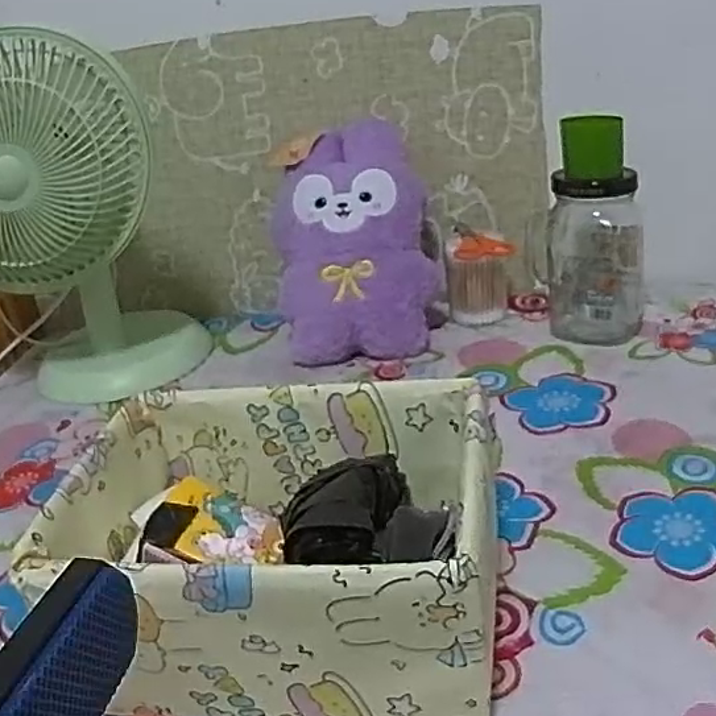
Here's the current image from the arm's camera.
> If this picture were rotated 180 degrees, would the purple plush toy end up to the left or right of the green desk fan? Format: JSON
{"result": "left"}
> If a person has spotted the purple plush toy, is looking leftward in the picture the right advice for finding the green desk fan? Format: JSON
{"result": "yes"}
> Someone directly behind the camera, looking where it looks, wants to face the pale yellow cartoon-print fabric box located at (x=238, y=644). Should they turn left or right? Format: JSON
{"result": "left"}
